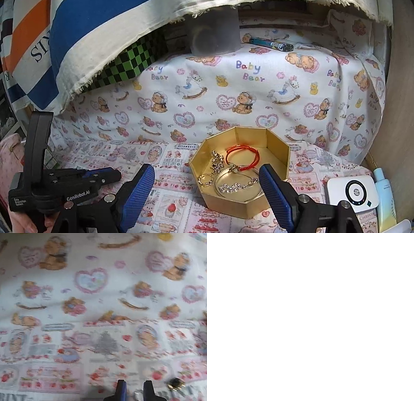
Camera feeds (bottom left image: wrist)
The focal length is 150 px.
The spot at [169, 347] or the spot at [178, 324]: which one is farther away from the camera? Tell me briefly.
Looks like the spot at [178, 324].

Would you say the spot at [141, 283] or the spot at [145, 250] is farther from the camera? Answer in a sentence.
That's the spot at [141, 283].

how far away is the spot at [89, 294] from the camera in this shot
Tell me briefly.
About 17.1cm.

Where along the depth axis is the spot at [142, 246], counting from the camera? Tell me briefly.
Close to 13.2cm.

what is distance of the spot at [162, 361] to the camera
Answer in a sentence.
The spot at [162, 361] sits about 15.3cm away.

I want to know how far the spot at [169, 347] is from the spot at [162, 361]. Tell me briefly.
Approximately 2.3cm.

